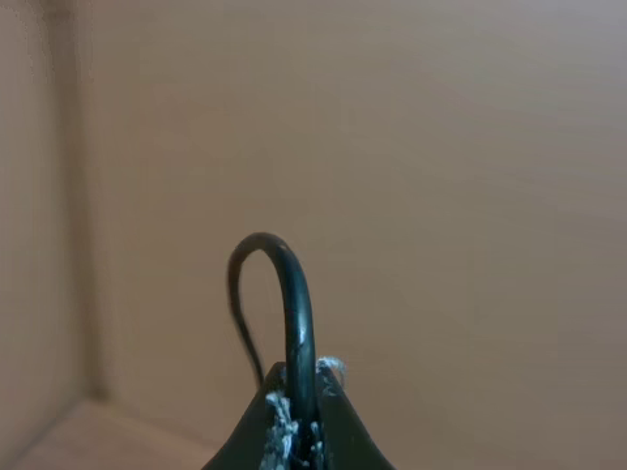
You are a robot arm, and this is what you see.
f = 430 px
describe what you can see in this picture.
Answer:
a thin, dark curved thing shaped like a hook or loop sticks up from the bottom of the view, in front of blurry, plain beige surfaces. around its base there's a dark triangular shape, likely the gripper, with some frayed whitish-blue bits on it. nothing else stands out.
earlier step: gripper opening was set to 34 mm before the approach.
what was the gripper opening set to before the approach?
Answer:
it was set to 34 mm.
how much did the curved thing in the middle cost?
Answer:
i can't tell its price from a photo.
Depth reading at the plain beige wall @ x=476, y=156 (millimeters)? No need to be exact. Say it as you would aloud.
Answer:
Four hundred forty-three millimetres.
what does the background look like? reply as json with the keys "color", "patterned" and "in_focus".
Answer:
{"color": "beige", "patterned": false, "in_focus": false}
